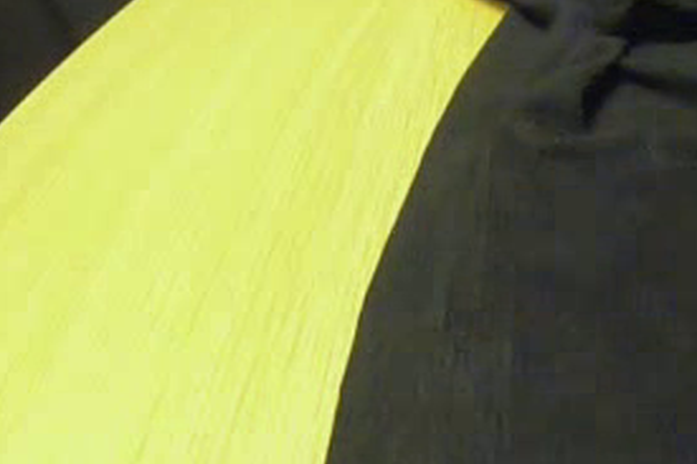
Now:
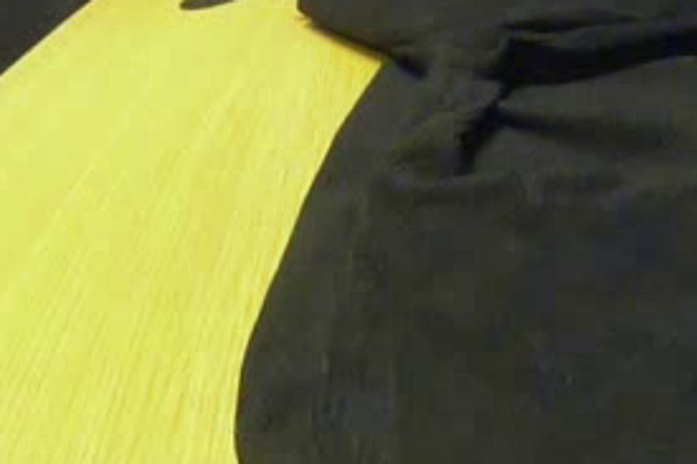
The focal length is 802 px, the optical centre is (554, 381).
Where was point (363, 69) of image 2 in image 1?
[487, 19]
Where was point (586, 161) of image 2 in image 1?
out of view
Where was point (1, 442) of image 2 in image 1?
[110, 377]
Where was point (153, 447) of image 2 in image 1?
[264, 388]
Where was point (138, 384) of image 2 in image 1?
[252, 325]
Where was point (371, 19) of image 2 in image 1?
out of view
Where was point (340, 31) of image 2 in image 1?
out of view
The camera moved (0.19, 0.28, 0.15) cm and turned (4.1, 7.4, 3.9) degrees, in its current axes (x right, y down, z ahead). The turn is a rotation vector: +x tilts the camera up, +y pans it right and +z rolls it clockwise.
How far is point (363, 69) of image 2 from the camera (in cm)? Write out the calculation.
Same point in image 1: (487, 19)
Lens distortion: too large to triangulate
Estimated depth ≈ 34.2 cm
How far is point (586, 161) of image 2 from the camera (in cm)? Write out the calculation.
Same point in image 1: out of view, so can't triangulate
Estimated depth ≈ 26.0 cm
